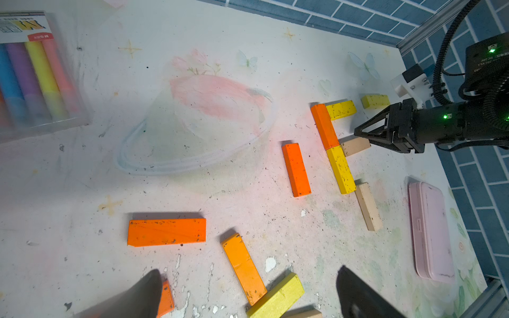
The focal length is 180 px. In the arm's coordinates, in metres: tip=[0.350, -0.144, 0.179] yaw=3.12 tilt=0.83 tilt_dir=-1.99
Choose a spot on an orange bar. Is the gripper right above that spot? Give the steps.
Orange bar: pixel (149, 232)
Spot straight below the gripper: (203, 242)
Error right in the picture ~ -0.064 m
Error up in the picture ~ 0.014 m
Picture right, in the arm's axes = (cos(yaw), sin(yaw)) = (cos(3.12), sin(3.12)) = (-1.000, 0.022)
Picture up, in the arm's axes = (-sin(yaw), cos(yaw)) = (-0.022, -1.000)
Move = error right * picture right + error up * picture up = -0.064 * (-1.000, 0.022) + 0.014 * (-0.022, -1.000) = (0.064, -0.015) m
Goal = tip + move = (0.350, -0.144) + (0.064, -0.015) = (0.414, -0.159) m
Distance to move = sqrt(0.064**2 + (-0.015)**2) = 0.066 m
Lined up (within 0.02 m)? 0.066 >= 0.02, so no
